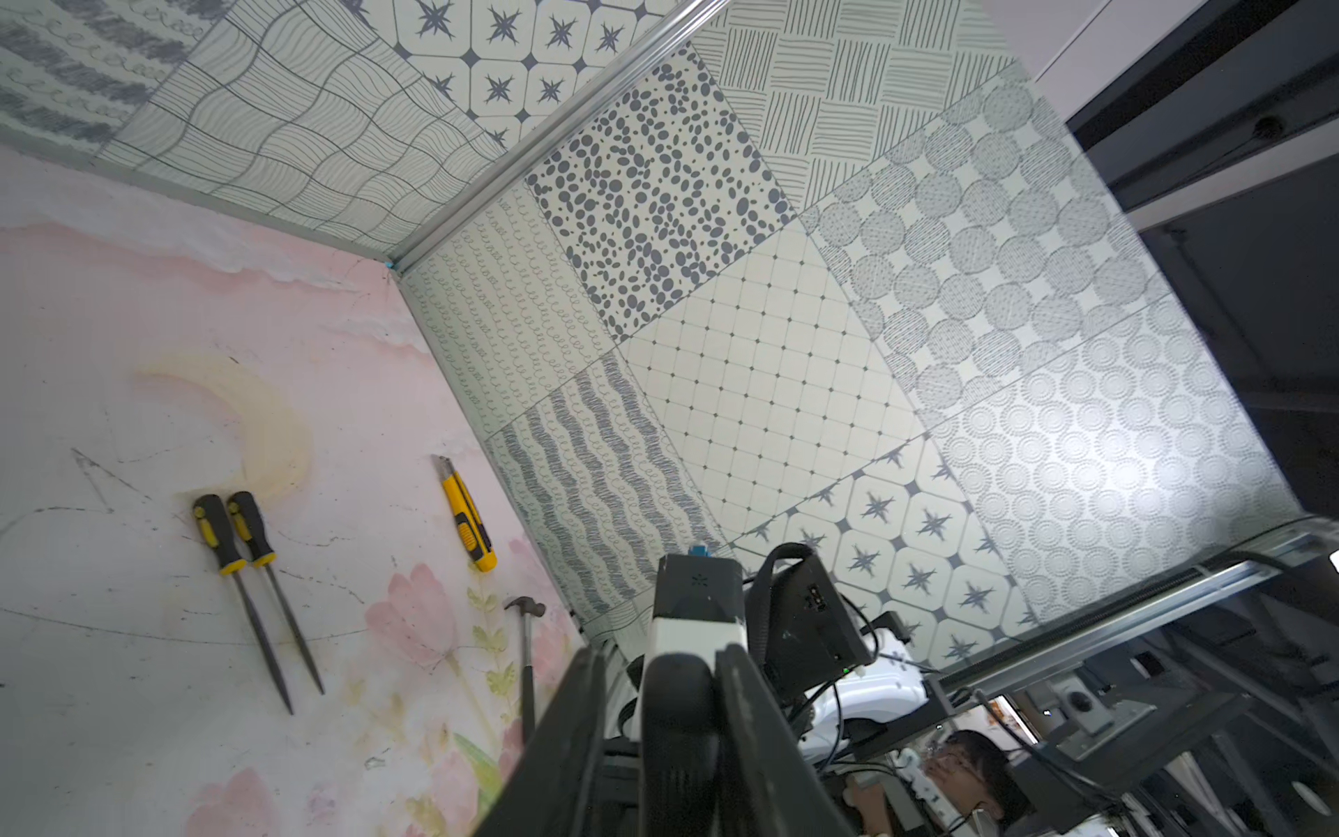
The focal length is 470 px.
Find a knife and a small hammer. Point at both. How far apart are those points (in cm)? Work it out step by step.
Knife: pixel (468, 522), depth ≈ 62.9 cm
Small hammer: pixel (528, 653), depth ≈ 61.4 cm
Difference in the image plane ≈ 17.8 cm
Depth difference = 62.9 - 61.4 = 1.5 cm
Distance = sqrt(difference in the image plane^2 + depth difference^2) = sqrt(17.8^2 + 1.5^2) = 17.9 cm
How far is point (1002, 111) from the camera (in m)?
0.627
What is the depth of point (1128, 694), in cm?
60.0
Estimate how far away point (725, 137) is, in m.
0.721
